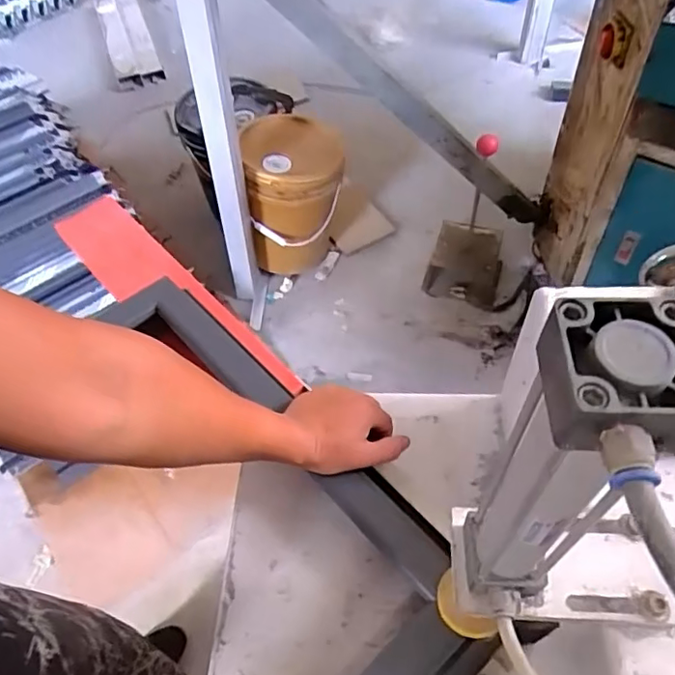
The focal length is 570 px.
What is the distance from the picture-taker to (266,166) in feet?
5.17

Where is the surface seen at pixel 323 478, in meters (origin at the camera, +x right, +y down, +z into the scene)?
(-0.014, 0.139, 0.561)

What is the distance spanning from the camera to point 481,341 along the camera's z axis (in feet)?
5.32

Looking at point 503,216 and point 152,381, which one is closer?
point 152,381

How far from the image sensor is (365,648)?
53.5 centimetres

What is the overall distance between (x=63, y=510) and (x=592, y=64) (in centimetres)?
161.5

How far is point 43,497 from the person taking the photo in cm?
144.0

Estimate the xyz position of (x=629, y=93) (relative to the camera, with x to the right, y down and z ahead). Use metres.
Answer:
(0.559, -0.468, 1.104)

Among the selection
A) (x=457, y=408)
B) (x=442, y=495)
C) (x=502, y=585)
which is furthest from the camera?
(x=457, y=408)

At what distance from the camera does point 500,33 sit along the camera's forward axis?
2513 mm

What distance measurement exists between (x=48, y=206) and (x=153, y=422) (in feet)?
3.77

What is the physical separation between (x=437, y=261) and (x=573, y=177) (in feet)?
1.40

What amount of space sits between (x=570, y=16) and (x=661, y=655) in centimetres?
255.7

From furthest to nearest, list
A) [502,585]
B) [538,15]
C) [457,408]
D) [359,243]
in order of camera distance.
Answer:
[538,15], [359,243], [457,408], [502,585]

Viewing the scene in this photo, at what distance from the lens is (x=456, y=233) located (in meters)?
1.70

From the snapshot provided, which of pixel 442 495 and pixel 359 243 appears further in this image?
pixel 359 243

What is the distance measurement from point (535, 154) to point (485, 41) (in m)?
0.90

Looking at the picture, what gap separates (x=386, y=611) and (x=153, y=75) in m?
2.66

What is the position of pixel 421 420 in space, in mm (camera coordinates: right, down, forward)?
(99, 98, 671)

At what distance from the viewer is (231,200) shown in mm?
1562

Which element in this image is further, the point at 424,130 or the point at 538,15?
the point at 538,15

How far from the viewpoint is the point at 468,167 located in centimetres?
148.4

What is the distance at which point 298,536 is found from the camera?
59.9 cm
